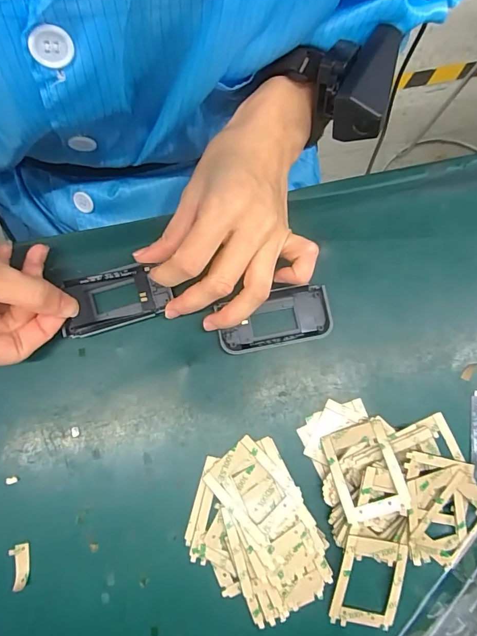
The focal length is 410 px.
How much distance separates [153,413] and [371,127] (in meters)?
0.227

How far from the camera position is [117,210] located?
388 mm

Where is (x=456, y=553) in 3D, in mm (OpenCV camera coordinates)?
(137, 148, 257)

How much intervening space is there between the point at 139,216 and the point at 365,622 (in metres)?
0.361

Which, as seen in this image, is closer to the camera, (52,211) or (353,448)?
(353,448)

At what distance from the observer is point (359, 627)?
250 millimetres

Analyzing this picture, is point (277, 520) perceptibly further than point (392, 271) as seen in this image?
No

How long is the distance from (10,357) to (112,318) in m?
0.065

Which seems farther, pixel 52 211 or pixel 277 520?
pixel 52 211

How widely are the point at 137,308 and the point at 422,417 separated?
0.675ft

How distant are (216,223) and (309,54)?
14.0cm

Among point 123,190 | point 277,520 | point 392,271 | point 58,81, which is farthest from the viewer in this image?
point 123,190

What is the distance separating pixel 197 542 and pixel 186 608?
0.128 feet

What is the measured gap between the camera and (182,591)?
0.831 feet

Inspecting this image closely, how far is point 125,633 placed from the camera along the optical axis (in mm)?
250

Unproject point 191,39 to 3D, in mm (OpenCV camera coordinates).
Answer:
(-26, -152, 225)

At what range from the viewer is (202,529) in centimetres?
25.8

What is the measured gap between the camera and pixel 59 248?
28.6 centimetres

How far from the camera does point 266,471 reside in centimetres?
26.2

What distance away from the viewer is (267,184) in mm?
247

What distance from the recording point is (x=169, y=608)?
25.2cm

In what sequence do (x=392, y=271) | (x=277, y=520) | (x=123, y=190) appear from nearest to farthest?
(x=277, y=520), (x=392, y=271), (x=123, y=190)

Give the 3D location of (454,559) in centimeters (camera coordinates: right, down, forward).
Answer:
(13.5, 15.1, 25.6)
